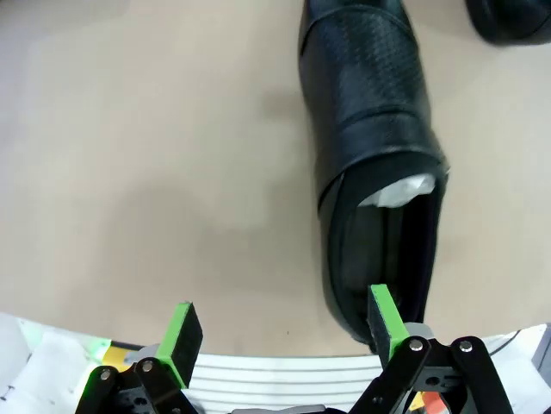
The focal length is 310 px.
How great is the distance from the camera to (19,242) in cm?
25.4

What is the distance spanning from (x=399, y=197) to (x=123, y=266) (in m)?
0.236

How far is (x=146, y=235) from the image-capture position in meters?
0.249

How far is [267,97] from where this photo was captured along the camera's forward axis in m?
0.219

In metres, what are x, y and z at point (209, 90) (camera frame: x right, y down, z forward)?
(-0.050, -0.090, 0.217)

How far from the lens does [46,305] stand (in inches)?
10.80

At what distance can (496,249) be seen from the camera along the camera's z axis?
252 millimetres

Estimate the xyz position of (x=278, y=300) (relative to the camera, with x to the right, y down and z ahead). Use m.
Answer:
(0.001, 0.077, 0.265)

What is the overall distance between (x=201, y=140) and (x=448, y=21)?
22.6cm

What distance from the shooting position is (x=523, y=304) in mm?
272

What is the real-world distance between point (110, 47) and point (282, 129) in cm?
16.0

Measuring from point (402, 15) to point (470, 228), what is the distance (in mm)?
190

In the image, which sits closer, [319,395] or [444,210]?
[444,210]

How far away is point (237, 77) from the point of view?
214mm

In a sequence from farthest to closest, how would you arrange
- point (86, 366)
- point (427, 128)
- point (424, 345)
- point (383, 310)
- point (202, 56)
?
point (86, 366), point (202, 56), point (427, 128), point (383, 310), point (424, 345)

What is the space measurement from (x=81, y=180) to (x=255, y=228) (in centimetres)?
16.0

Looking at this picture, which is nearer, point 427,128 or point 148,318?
point 427,128

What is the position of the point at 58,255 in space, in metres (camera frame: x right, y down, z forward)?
(-0.217, 0.043, 0.257)

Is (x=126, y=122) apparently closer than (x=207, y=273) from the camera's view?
Yes

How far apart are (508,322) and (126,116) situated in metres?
0.446

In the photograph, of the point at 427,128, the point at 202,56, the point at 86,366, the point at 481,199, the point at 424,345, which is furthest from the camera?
the point at 86,366

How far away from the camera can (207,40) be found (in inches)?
8.10

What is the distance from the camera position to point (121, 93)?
216mm
